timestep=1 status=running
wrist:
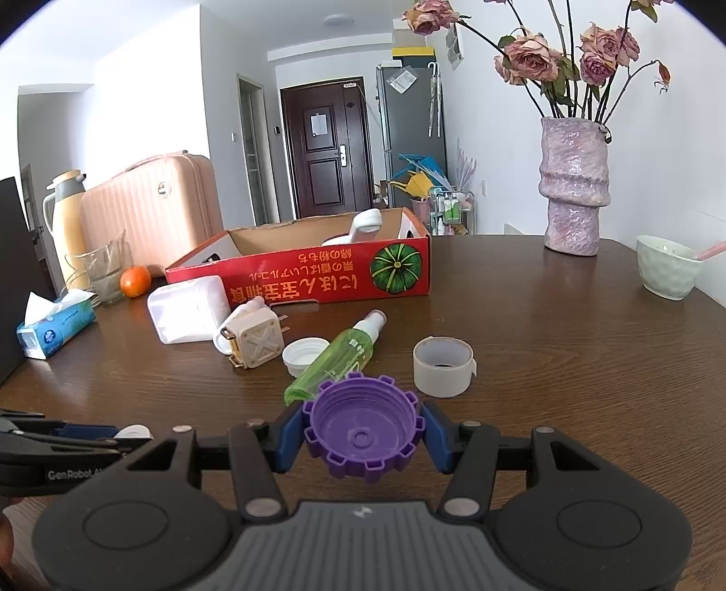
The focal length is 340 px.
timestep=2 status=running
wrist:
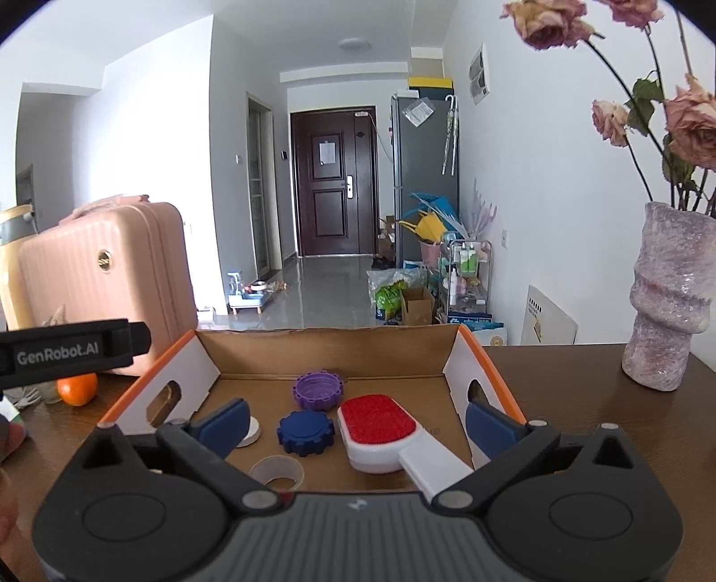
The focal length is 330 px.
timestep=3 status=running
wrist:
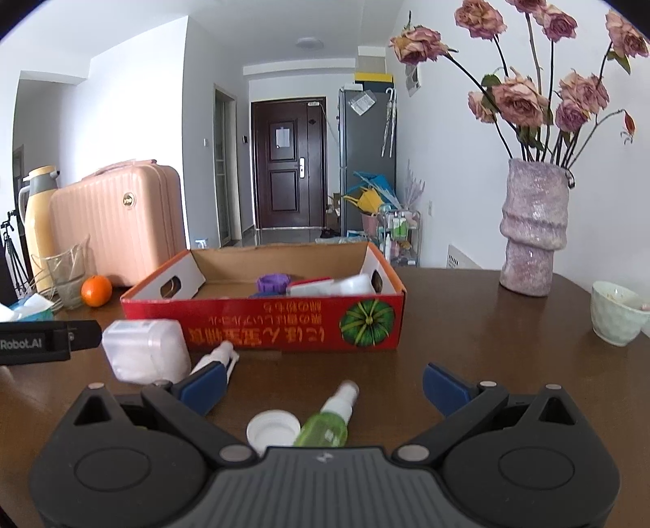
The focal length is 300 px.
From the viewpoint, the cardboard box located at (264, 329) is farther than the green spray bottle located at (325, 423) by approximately 11.4 cm.
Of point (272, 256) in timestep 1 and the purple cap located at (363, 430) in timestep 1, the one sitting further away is point (272, 256) in timestep 1.
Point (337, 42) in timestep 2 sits 261.9 cm from the camera.
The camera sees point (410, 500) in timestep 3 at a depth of 4.3 cm.
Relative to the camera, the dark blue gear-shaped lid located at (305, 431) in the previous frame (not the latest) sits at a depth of 28.5 cm.
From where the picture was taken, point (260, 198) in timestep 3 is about 456.0 cm away.
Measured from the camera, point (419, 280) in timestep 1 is 37.8 cm away.
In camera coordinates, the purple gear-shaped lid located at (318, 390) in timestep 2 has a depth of 34.0 cm.
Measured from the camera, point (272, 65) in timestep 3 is 346.5 cm away.
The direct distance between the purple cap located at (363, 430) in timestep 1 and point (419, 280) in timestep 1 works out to 27.0 cm.
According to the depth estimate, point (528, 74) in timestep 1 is 30.2 cm from the camera.
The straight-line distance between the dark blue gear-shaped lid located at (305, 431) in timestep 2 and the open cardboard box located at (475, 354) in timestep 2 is 17.6 cm.
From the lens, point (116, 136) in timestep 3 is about 218.0 cm away.
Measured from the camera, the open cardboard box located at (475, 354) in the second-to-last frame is 31.1 cm away.
